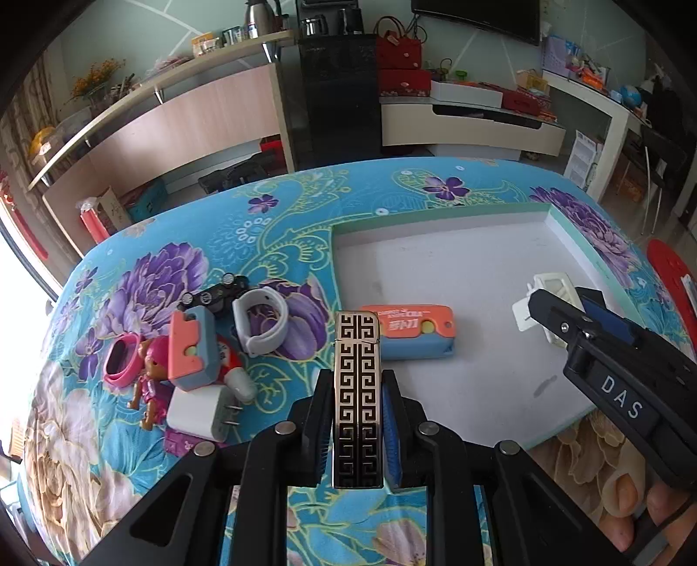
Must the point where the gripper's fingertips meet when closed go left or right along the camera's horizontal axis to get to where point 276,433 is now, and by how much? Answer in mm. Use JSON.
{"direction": "left", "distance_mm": 24}

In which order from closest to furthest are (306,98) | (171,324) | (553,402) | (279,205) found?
(553,402) < (171,324) < (279,205) < (306,98)

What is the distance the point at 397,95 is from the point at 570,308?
1453mm

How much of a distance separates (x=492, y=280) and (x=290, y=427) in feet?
0.736

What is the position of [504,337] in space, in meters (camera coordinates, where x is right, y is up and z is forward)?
(0.124, -0.025, 0.195)

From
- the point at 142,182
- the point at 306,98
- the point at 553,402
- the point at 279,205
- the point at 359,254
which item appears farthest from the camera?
the point at 142,182

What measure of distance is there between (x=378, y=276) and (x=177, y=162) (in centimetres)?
148.5

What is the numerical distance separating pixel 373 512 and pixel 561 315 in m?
0.160

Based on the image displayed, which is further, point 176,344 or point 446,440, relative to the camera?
point 176,344

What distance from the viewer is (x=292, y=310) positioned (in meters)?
0.233

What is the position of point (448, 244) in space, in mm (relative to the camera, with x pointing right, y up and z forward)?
(99, 65, 261)

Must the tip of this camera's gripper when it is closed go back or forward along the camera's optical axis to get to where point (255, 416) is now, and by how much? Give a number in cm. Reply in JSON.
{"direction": "forward", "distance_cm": 4.7}

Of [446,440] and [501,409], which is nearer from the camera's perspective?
[446,440]

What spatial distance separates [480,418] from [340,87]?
1.231 metres

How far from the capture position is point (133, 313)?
24.0cm

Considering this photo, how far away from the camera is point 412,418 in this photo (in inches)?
3.42

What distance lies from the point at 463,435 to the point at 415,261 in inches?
6.36

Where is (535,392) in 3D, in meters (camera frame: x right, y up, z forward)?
(0.141, -0.066, 0.165)

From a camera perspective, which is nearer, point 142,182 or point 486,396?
point 486,396

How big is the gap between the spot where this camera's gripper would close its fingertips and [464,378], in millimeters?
97

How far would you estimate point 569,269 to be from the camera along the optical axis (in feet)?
0.760

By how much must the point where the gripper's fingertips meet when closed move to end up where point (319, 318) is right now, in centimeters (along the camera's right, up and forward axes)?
(-2.8, 2.5, 9.6)

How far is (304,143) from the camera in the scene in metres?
1.197

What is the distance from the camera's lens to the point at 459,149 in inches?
48.47

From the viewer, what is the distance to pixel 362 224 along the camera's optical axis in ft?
0.833

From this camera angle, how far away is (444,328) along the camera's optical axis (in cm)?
18.2

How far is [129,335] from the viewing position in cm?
20.7
